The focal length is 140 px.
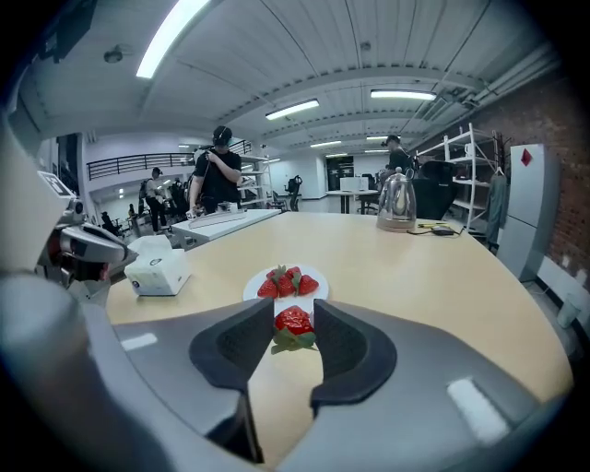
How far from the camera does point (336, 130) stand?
4.026 meters

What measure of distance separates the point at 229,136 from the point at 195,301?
1.396m

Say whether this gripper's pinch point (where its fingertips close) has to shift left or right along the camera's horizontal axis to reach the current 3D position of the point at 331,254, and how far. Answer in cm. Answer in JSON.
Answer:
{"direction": "right", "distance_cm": 10.3}

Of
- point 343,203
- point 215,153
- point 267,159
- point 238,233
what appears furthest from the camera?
point 267,159

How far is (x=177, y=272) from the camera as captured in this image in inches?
9.83

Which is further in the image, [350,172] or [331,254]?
[350,172]

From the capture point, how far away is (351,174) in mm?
4595

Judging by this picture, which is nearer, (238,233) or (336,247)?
(336,247)

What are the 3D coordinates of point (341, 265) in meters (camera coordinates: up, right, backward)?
(-0.079, 0.108, -0.311)

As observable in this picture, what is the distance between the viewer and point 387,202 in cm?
45.7

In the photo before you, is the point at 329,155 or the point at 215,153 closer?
the point at 215,153

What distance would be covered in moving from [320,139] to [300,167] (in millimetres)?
1304

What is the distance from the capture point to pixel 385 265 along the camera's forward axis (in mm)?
280

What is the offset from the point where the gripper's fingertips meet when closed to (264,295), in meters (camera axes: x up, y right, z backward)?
(-0.052, -0.044, -0.107)

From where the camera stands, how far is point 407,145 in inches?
152.01

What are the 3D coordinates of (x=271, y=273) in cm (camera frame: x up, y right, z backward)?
(-8.0, -4.5, -25.4)

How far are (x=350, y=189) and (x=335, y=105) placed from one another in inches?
90.88

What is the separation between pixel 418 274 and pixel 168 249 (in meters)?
0.546

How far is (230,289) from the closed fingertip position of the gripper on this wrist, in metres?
0.208

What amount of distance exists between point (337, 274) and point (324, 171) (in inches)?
203.23

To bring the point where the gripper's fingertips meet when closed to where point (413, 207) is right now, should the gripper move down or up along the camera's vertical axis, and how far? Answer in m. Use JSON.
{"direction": "up", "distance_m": 0.136}

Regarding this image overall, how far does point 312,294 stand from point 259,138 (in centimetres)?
514.0

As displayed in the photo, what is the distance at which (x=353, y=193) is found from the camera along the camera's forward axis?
206.7cm

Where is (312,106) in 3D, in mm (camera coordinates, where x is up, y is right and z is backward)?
(2374, 319, -2117)

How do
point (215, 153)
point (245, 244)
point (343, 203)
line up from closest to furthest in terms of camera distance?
point (245, 244), point (215, 153), point (343, 203)

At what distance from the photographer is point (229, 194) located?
50.65 inches

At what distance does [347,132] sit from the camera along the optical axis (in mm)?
4135
